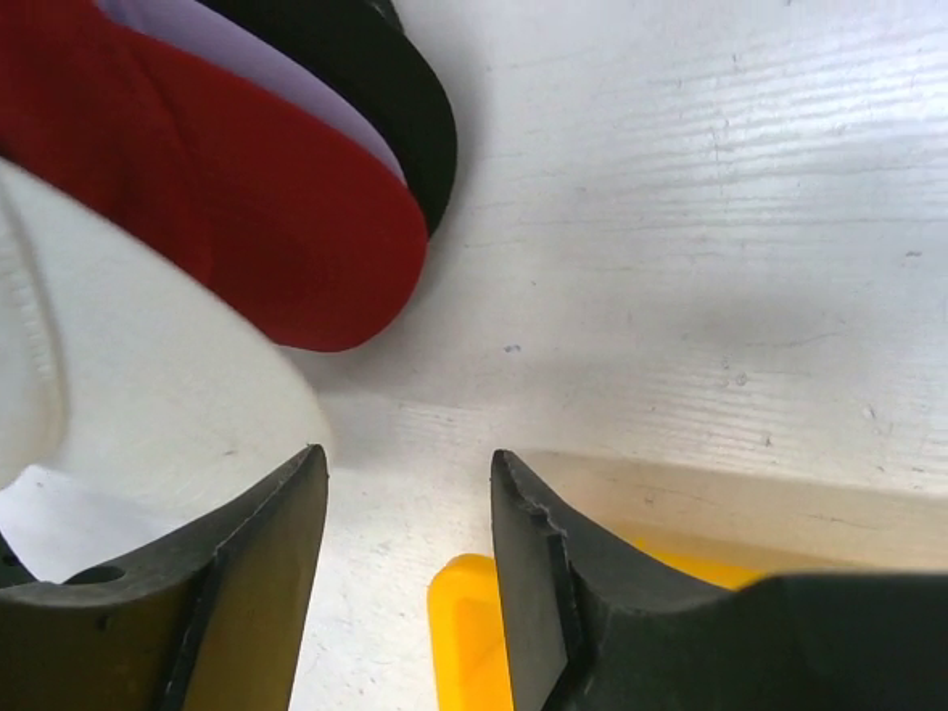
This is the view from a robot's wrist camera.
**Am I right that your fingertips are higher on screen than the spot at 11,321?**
No.

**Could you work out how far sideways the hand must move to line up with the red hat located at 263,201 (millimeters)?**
Left 40 millimeters.

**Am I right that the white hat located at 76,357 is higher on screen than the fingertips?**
Yes.

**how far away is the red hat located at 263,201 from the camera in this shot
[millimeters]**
Approx. 168 millimeters.

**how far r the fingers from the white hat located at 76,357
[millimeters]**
Approx. 80 millimeters.

